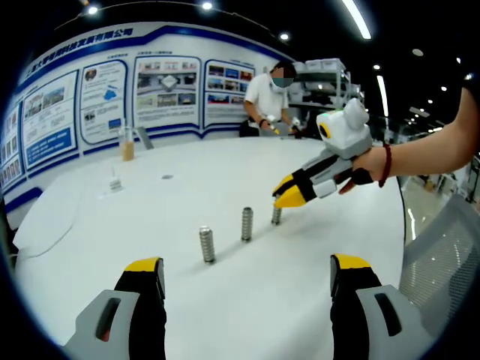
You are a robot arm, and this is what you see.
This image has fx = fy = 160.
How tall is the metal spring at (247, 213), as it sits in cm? 5.6
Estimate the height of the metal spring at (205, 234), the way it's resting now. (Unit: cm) 5.7
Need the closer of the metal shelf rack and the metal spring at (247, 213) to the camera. metal spring
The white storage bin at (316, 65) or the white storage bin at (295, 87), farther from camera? white storage bin at (295, 87)
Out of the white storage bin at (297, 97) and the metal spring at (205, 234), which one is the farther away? white storage bin
